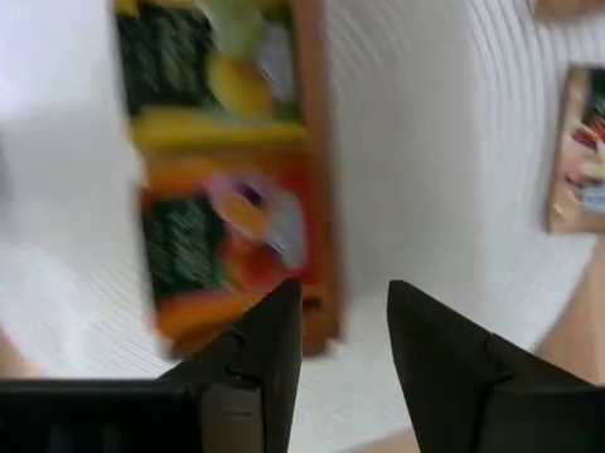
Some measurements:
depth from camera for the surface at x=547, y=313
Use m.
0.20m

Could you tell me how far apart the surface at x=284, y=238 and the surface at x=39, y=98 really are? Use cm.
17cm

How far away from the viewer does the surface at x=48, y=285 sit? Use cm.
25cm

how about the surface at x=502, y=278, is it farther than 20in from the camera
nope

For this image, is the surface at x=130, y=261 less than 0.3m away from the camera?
yep

